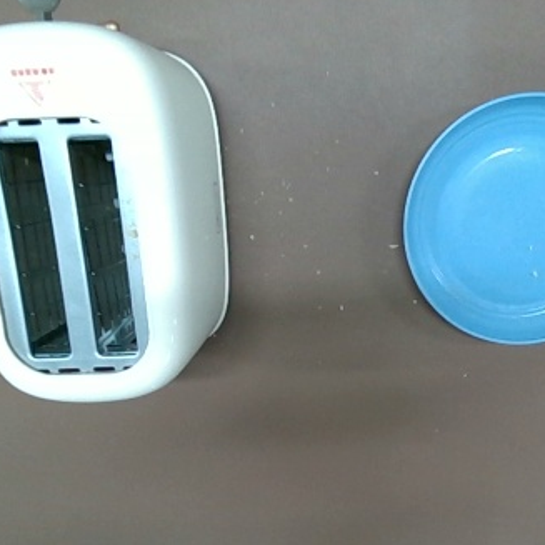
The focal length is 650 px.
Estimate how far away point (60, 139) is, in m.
0.362
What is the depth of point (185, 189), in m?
0.396
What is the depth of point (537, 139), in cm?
51.2
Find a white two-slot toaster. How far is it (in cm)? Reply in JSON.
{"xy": [89, 215], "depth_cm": 38.8}
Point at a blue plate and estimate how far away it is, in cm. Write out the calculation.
Pixel: (530, 219)
Opposite edges: (528, 94), (528, 344)
Span in pixels = 344 - 94 = 250 px
Actual span: about 20.0 cm
Depth = focal length * actual span / span in pixels = 650 * 20.0 / 250 = 52.0 cm
